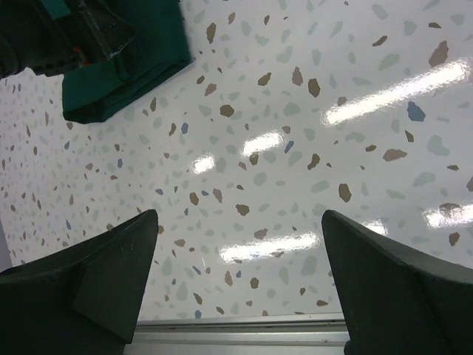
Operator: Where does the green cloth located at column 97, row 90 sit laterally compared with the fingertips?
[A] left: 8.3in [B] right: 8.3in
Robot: A
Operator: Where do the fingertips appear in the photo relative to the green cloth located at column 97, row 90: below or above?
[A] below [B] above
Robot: A
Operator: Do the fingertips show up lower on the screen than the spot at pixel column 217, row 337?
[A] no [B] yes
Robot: A
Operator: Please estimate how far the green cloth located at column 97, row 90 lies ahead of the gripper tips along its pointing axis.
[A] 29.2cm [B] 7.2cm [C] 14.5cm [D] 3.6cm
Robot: A
